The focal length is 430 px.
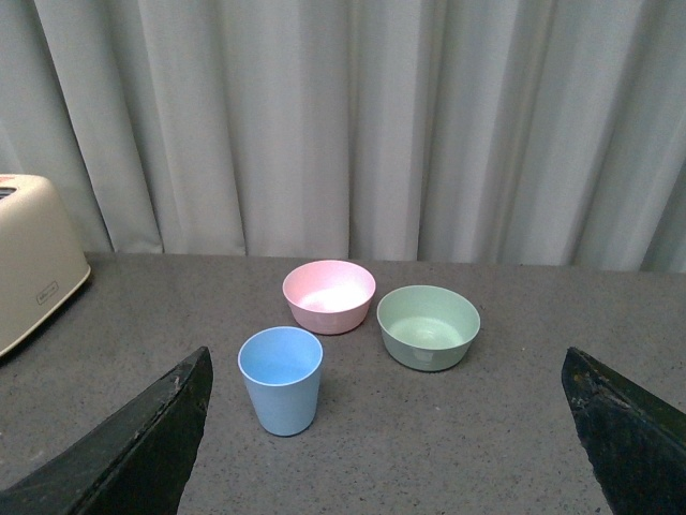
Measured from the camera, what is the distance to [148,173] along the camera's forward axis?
0.66 metres

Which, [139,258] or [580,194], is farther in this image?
[139,258]

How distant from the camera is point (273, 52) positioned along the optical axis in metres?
0.54

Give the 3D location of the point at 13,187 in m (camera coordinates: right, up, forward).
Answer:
(-0.417, 0.095, 0.533)

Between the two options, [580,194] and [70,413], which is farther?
[580,194]

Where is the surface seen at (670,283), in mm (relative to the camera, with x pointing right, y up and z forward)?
(492, -32, 637)

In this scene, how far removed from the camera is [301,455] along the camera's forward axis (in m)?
0.39

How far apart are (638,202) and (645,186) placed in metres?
0.03

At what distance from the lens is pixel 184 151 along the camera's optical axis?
1.967ft

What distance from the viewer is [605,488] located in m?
0.09

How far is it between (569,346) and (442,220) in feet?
0.90

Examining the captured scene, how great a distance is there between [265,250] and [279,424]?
368 mm

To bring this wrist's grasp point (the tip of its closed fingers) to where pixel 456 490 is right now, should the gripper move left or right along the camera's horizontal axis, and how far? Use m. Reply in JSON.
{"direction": "right", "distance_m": 0.088}

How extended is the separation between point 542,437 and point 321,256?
0.41 m

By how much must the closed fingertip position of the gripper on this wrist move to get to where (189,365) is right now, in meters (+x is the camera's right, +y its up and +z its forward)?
(-0.040, 0.001, -0.012)

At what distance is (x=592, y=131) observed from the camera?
585 millimetres

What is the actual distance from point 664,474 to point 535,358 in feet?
1.53

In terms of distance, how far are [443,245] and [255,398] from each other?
17.43 inches

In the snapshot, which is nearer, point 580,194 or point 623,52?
point 623,52

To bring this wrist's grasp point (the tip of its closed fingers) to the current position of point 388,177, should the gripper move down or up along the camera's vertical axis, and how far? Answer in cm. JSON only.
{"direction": "up", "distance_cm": 14.9}

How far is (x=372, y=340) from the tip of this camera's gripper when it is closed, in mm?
435

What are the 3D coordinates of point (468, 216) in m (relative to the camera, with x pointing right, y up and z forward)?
(0.197, 0.073, 0.672)

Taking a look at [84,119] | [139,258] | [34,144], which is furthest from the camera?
[139,258]

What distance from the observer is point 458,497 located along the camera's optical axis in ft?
1.17

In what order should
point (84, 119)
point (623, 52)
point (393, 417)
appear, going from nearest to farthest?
point (393, 417) < point (623, 52) < point (84, 119)

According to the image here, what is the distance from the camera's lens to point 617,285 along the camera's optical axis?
63.5 centimetres

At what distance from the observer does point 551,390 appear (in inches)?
18.02
